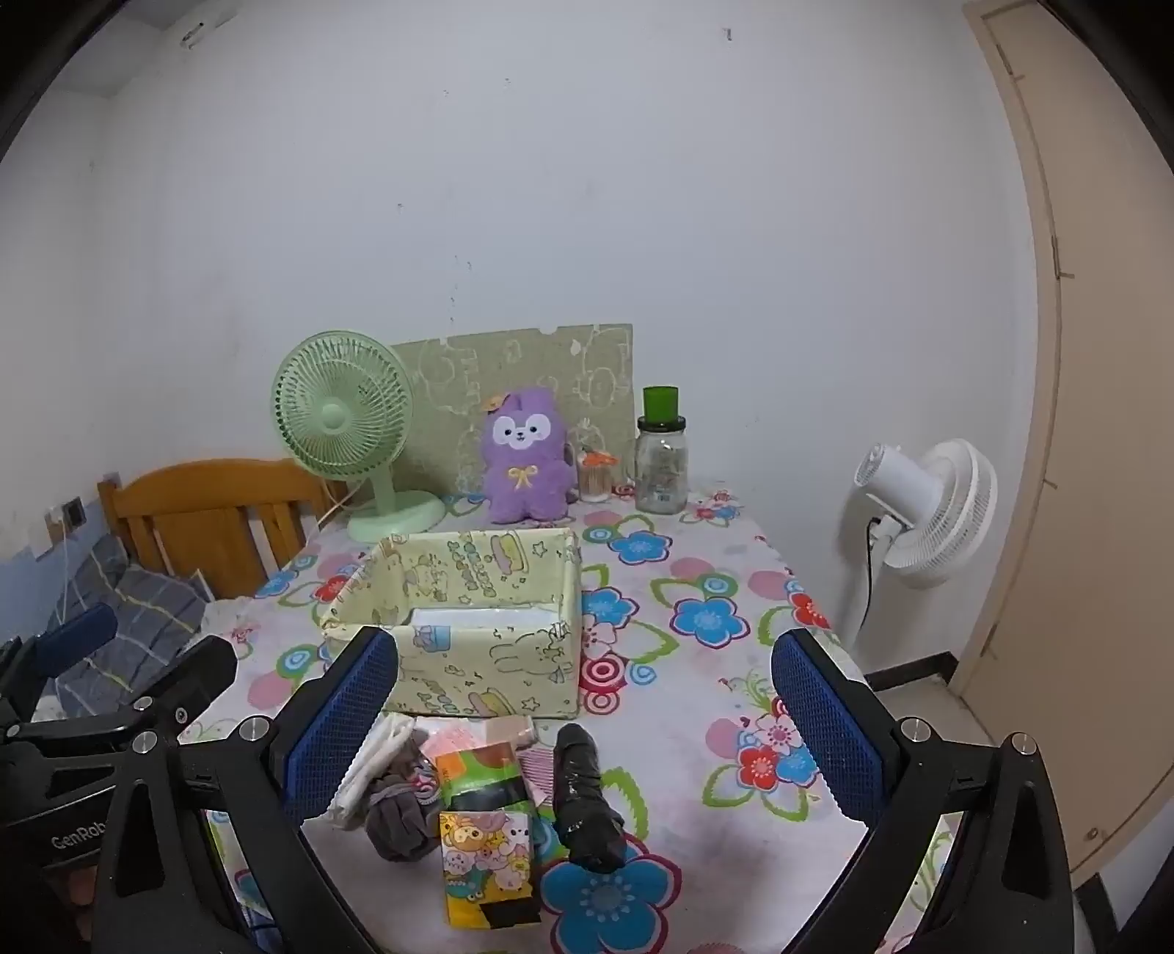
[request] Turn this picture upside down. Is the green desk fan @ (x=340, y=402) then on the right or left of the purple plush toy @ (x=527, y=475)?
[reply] Right
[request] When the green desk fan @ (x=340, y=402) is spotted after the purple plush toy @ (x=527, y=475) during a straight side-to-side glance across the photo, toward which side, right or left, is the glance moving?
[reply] Left
